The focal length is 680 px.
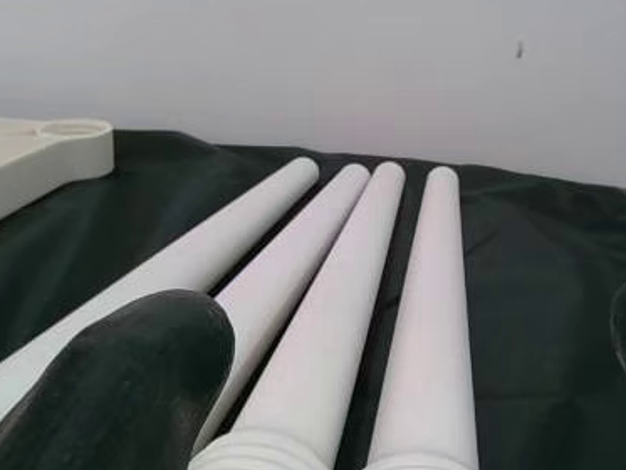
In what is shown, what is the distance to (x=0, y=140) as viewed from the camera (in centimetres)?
55.8

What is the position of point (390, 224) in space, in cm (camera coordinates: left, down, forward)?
(-4.9, -0.7, 42.5)

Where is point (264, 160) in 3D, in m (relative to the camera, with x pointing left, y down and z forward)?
(0.041, -0.065, 0.596)

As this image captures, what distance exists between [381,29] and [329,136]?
0.10 metres

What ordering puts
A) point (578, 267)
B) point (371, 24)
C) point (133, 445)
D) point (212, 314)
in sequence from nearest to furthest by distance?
point (133, 445), point (212, 314), point (578, 267), point (371, 24)

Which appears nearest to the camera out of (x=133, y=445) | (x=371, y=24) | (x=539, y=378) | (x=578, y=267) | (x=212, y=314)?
(x=133, y=445)

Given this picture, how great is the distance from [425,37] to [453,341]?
37.2 centimetres

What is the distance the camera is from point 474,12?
556mm

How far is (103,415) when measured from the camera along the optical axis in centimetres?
6.7

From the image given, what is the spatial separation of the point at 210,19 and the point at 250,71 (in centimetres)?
5.5

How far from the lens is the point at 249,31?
1.955 ft

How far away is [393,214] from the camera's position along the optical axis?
44.9 cm

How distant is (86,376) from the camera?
0.236ft

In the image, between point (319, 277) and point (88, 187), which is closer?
point (319, 277)

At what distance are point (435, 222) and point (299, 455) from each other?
245 mm

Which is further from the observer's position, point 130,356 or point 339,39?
point 339,39

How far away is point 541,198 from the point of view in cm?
54.9

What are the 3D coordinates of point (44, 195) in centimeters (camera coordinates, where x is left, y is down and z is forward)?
(19.8, -2.9, 52.2)

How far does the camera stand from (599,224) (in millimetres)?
508

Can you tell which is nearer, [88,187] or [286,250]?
[286,250]

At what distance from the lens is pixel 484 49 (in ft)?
1.85

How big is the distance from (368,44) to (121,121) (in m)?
0.24

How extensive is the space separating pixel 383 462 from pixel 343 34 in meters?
0.46
